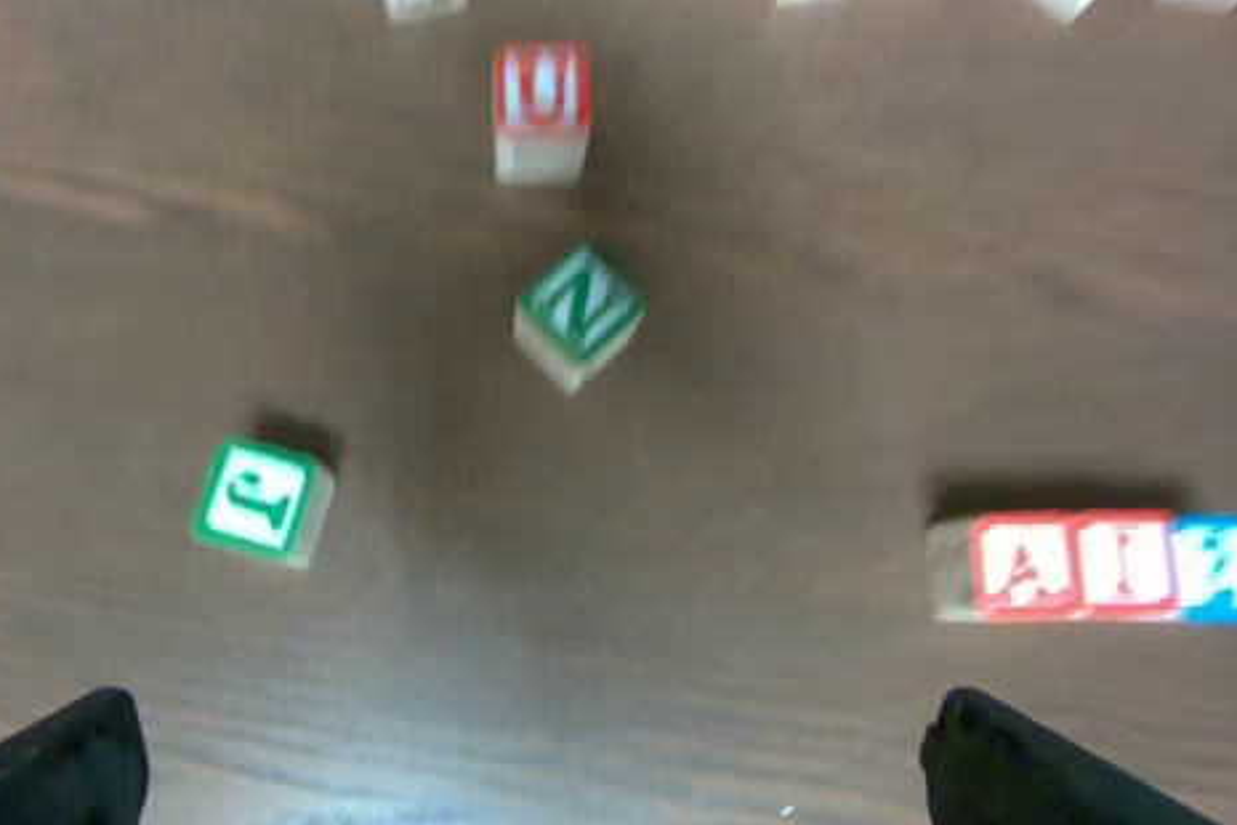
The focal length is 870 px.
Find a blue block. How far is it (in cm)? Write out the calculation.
Position in the image: (1222, 544)
Opposite edges: (1229, 517), (1229, 624)
Size in pixels = 624 - 517 = 107 px
True size ≈ 3.2 cm
Depth = focal length · true size / size in pixels = 870 · 3.2 / 107 = 26.0 cm
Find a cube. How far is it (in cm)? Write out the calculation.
Position in the image: (578, 310)
Opposite edges: (534, 361), (616, 278)
Size in pixels = √((616 - 534)² + (361 - 278)²) = 117 px
True size ≈ 3.6 cm
Depth = focal length · true size / size in pixels = 870 · 3.6 / 117 = 26.8 cm
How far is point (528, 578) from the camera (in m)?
0.279
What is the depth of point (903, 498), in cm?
28.8
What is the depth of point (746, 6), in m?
0.321
